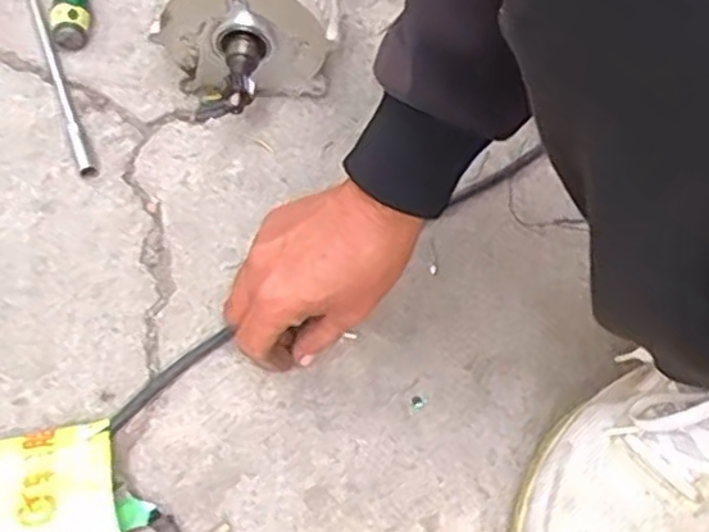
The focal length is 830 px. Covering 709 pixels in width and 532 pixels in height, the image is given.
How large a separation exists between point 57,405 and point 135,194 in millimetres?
169

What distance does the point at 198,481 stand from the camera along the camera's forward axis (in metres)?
0.500

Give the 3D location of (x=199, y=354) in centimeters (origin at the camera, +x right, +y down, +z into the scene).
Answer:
(-9.8, 5.6, 54.3)

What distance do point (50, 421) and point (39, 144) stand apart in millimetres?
233

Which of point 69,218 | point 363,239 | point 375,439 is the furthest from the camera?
point 69,218

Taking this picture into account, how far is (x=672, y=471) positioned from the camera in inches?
17.18

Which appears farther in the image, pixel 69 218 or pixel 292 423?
pixel 69 218

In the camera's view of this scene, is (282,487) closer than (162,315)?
Yes

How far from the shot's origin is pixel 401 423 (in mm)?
525

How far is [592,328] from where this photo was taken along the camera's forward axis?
0.559 metres

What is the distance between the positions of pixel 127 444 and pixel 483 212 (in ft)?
0.971

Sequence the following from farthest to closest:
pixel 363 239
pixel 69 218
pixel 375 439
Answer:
pixel 69 218
pixel 375 439
pixel 363 239

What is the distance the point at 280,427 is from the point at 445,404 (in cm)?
10.5

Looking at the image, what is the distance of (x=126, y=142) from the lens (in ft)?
2.141

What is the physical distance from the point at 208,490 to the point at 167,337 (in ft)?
0.352

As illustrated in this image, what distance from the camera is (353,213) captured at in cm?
47.2

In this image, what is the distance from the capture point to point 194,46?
63.4 centimetres

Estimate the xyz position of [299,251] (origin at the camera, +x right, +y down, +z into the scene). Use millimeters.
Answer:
(-31, -8, 476)

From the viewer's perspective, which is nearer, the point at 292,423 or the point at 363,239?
the point at 363,239

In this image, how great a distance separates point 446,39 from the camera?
42.1 centimetres

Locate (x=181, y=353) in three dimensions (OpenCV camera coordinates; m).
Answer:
(-0.110, 0.056, 0.547)

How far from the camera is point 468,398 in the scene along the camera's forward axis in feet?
1.760

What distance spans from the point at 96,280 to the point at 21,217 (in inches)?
3.15
